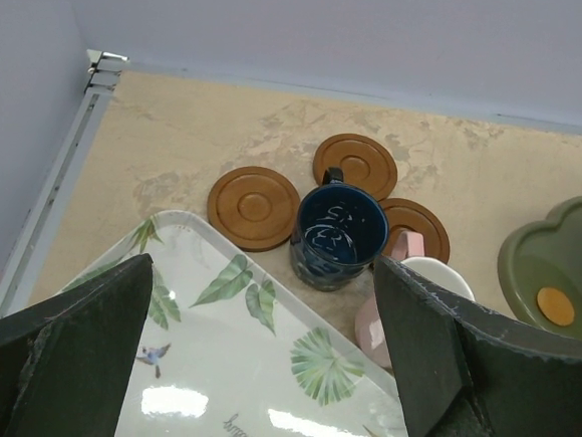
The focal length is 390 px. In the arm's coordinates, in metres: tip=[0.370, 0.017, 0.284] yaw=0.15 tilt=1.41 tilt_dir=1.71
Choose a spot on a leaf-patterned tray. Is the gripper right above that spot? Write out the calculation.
Leaf-patterned tray: at (238, 361)
Spot straight below the gripper: (242, 373)
Gap right in the picture ≈ -0.004 m
Gap up in the picture ≈ 0.011 m
Picture right, in the arm's axes = (cos(yaw), sin(yaw)) = (cos(0.15), sin(0.15)) = (0.989, 0.149)
Picture up, in the arm's axes = (-sin(yaw), cos(yaw)) = (-0.149, 0.989)
Move = gap right · picture right + gap up · picture up = -0.004 · (0.989, 0.149) + 0.011 · (-0.149, 0.989) = (-0.006, 0.010) m
Target = tip + move = (0.370, 0.017) + (-0.006, 0.010) = (0.364, 0.027) m
Distance to move = √((-0.006)² + 0.010²) = 0.012 m
Lined up (within 0.02 m)? 0.012 < 0.02, so yes
